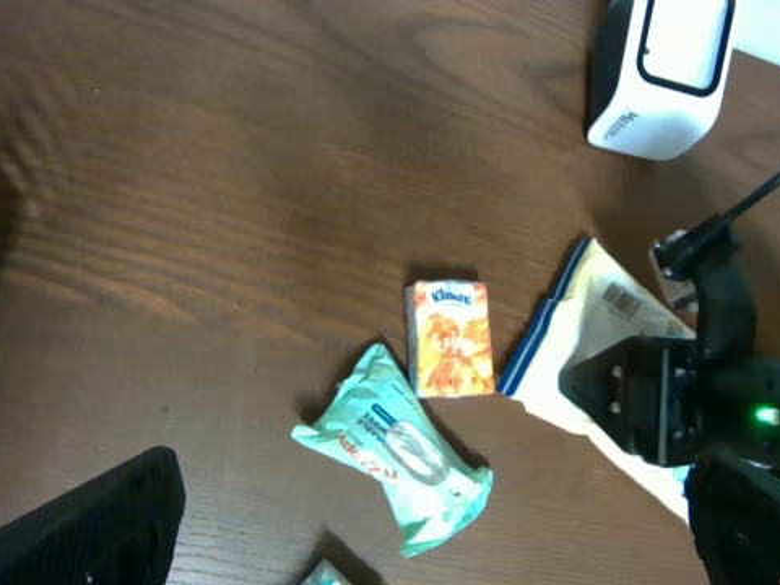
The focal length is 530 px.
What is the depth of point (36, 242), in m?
0.311
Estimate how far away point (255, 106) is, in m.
0.363
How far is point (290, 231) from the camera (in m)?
0.354
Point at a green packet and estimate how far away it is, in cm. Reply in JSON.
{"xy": [372, 431], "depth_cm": 30.7}
